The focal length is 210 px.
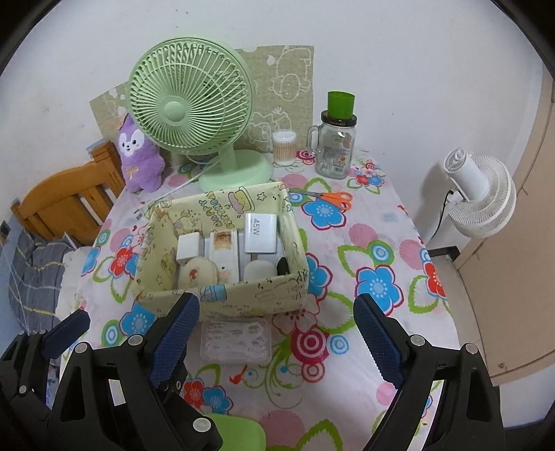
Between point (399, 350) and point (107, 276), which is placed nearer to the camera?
point (399, 350)

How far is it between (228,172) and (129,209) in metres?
0.271

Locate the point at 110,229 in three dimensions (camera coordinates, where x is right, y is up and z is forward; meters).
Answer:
(-0.399, 0.021, 0.402)

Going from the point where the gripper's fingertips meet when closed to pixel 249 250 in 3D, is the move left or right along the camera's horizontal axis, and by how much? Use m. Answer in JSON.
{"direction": "left", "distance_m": 0.038}

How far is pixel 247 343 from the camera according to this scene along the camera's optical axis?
0.773 ft

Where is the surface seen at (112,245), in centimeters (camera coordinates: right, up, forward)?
(-36.0, -1.6, 37.0)

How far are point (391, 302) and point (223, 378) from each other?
0.253 meters

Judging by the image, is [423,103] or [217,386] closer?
[217,386]

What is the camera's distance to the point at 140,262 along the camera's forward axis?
22.0 centimetres

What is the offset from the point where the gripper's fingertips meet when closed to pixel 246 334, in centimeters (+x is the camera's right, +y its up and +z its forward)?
(-3.8, -8.3, 11.4)

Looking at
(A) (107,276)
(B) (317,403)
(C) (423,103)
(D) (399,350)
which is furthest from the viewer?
(C) (423,103)

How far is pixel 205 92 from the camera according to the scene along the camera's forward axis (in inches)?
8.76

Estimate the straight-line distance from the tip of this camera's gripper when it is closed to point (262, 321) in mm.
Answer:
139

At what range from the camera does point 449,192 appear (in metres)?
0.477

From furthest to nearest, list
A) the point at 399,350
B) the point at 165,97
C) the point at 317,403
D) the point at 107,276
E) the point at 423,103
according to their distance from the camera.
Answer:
the point at 423,103
the point at 107,276
the point at 165,97
the point at 317,403
the point at 399,350

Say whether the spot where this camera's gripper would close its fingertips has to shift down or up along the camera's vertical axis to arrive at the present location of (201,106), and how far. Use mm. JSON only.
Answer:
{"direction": "up", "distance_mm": 216}

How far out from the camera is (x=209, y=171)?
460 mm

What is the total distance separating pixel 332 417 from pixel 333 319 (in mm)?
135

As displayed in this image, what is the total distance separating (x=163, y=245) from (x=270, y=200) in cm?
17.1

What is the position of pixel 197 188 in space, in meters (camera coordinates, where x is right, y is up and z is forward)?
(-0.179, 0.112, 0.458)

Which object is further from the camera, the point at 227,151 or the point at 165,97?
the point at 227,151

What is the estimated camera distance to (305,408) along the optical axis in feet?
0.635

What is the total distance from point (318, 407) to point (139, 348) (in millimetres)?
232

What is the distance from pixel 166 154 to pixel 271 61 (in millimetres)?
372

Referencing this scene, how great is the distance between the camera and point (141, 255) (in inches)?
8.93

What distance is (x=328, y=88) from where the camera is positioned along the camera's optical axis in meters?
0.408

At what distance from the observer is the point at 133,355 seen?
5.8 cm
